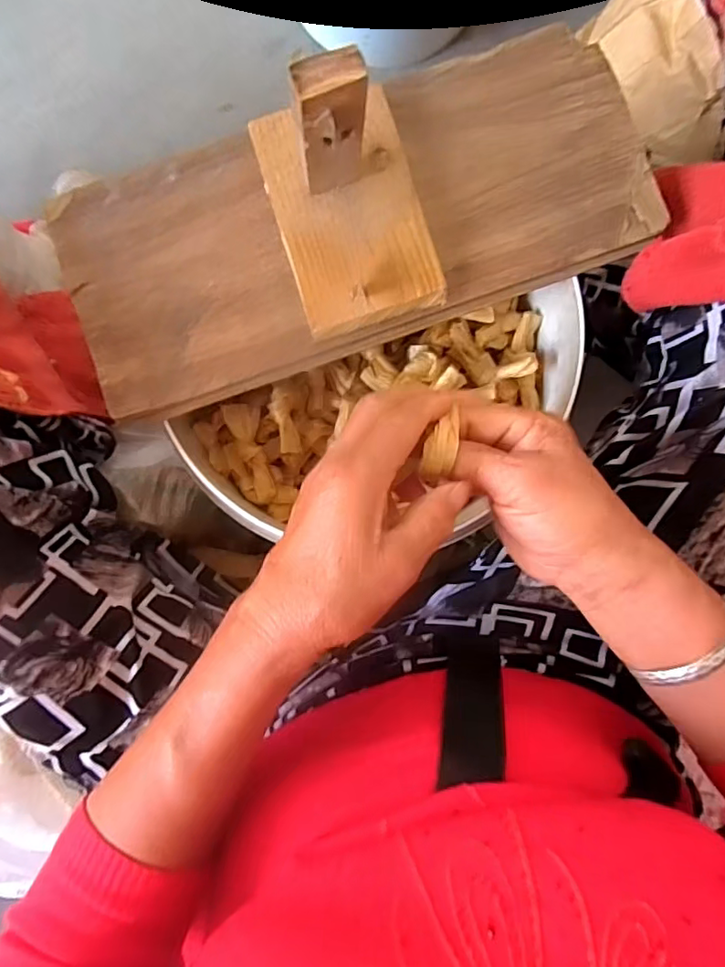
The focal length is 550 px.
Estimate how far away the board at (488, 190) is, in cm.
31.3
